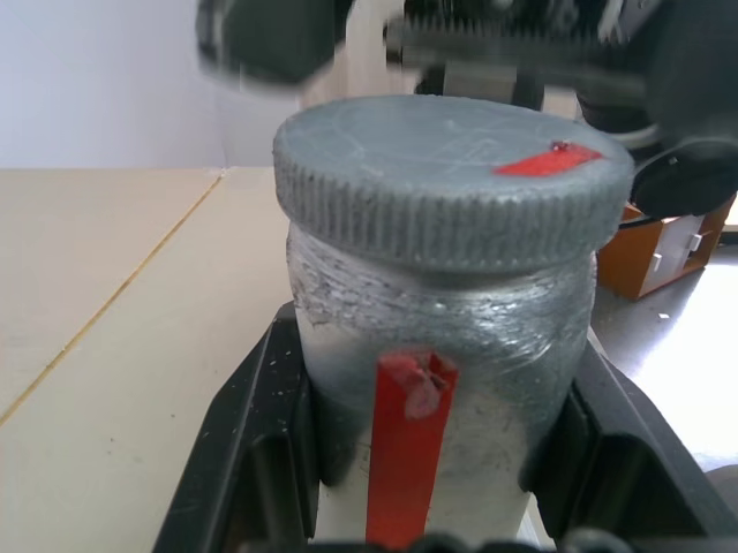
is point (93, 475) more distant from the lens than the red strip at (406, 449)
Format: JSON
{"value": true}
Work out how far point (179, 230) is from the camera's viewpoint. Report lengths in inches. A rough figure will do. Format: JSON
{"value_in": 16}
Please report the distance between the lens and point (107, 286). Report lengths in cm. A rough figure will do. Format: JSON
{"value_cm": 33}
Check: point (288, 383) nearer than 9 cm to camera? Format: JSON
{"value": true}
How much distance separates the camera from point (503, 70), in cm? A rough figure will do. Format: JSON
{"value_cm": 10}
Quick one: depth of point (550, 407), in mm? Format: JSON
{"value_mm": 62}
